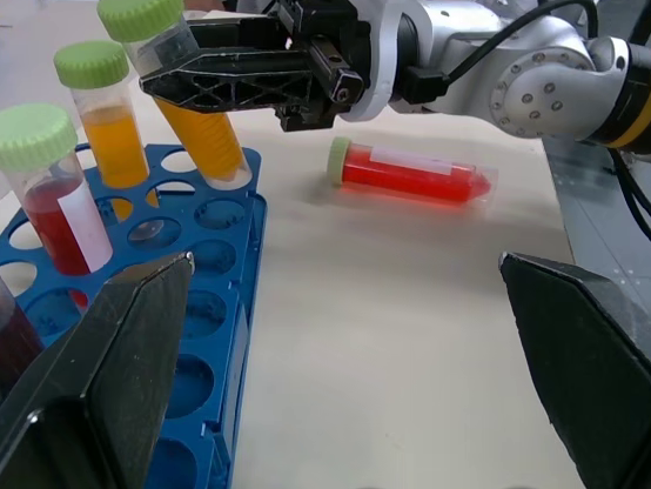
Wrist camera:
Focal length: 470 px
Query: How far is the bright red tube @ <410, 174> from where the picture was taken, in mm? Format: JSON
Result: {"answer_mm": 322}
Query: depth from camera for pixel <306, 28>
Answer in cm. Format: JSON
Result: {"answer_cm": 21.0}
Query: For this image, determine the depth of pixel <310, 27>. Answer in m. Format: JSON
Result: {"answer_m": 0.210}
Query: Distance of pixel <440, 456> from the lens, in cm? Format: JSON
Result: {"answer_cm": 20.0}
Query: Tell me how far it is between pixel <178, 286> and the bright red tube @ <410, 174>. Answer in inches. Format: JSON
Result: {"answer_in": 10.0}
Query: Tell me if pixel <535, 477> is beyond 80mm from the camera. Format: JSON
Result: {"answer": true}
